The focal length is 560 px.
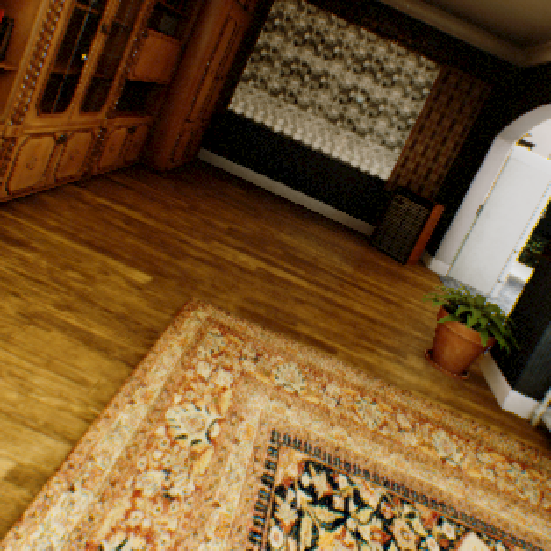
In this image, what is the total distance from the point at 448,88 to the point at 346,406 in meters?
5.52

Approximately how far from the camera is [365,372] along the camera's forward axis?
150 inches

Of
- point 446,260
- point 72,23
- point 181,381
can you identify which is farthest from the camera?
point 446,260

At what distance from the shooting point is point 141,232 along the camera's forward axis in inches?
175

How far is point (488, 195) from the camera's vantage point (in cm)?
745

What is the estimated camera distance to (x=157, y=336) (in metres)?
3.15

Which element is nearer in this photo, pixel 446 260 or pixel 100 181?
pixel 100 181

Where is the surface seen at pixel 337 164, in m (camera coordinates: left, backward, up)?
(-0.91, -7.84, 1.62)

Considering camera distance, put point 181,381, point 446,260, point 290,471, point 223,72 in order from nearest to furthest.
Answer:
point 290,471 < point 181,381 < point 223,72 < point 446,260

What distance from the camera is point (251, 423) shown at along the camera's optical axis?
2.71m

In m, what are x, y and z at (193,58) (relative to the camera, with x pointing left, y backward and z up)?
(0.85, -5.78, 2.31)

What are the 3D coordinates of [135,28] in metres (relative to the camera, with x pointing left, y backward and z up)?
(1.09, -4.30, 1.95)

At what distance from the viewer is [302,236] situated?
6465mm

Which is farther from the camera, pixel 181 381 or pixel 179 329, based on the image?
pixel 179 329

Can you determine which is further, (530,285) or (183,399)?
(530,285)

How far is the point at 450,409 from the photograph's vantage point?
384cm

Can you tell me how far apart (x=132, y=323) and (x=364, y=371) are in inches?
61.8

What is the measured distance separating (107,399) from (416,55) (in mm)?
6474

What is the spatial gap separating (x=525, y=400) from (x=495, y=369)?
1.30 ft

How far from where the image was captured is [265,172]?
7985mm

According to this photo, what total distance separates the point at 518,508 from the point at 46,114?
3.62 metres

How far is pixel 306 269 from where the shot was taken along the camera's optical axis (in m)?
5.36

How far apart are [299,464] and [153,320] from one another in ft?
3.94
